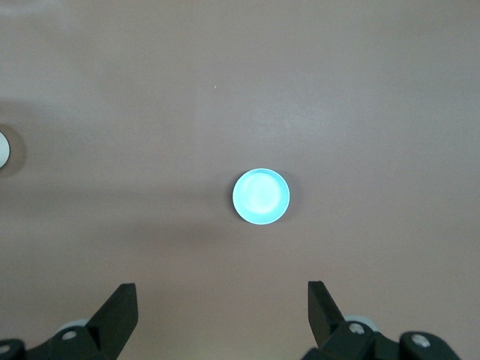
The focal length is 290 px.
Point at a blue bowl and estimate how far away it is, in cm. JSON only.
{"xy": [260, 190], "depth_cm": 65.2}
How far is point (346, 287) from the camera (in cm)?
68.6
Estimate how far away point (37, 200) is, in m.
0.663
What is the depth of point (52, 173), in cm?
65.5
